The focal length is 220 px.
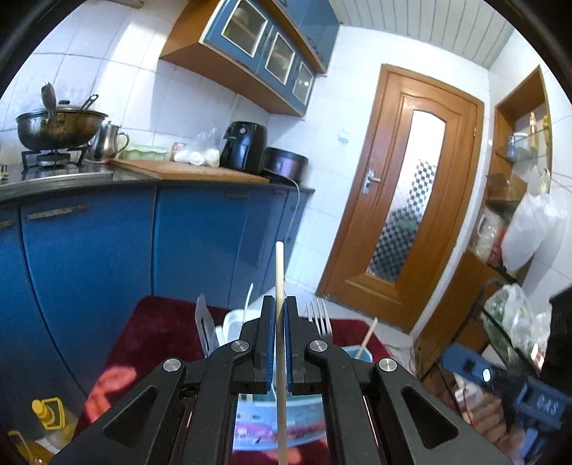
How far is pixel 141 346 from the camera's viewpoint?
293mm

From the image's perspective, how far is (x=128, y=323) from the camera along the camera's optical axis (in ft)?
1.078

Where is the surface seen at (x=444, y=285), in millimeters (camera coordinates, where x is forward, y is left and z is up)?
(1272, -1184, -296)

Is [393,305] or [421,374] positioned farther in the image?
[393,305]

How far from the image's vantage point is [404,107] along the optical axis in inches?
46.10

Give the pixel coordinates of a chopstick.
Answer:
[279,271]

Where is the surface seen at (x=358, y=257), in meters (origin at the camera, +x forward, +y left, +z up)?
(1.556, -0.564, -0.094)

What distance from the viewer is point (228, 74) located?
862 mm

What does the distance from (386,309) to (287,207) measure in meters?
1.074

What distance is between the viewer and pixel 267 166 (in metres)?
1.396

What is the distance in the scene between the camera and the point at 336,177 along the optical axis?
4.946 ft

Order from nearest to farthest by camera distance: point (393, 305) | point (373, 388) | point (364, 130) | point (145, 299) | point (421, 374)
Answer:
point (373, 388)
point (145, 299)
point (421, 374)
point (364, 130)
point (393, 305)

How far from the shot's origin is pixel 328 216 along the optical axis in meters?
1.595

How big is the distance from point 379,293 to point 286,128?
146.6 centimetres

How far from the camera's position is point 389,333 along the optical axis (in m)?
1.429

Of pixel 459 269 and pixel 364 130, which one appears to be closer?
pixel 459 269

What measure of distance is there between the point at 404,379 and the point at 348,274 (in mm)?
1632

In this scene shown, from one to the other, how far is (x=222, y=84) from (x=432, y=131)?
143.1 cm
